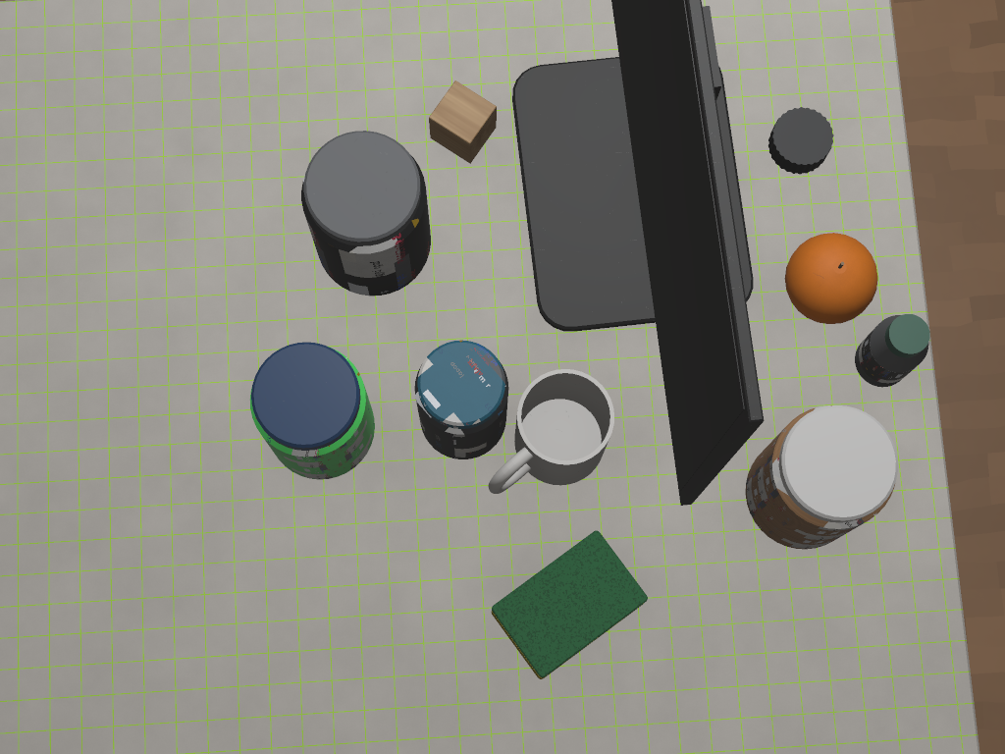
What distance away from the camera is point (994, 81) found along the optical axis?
2.209 metres

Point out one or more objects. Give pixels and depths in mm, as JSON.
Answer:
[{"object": "jar", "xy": [367, 212], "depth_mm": 1208}, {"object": "mug", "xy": [558, 430], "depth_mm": 1317}]

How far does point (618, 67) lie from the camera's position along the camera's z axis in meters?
1.374

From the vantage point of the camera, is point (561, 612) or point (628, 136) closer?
point (561, 612)

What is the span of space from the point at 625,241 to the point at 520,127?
0.409ft

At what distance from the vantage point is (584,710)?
1277 millimetres

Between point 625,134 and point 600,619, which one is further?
point 625,134

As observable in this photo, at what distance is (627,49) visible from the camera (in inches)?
49.31

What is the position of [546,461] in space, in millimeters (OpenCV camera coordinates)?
(31, 61, 1223)

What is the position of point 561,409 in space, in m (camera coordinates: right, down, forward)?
(0.046, 0.025, 1.321)

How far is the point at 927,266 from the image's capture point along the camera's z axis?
7.074ft

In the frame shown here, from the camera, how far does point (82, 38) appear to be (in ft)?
4.543

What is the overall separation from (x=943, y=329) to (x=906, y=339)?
927 millimetres

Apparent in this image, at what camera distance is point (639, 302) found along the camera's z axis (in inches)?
52.50

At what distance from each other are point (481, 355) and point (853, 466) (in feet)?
0.874

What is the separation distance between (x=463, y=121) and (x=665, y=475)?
31.4 centimetres

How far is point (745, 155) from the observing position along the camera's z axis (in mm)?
1370
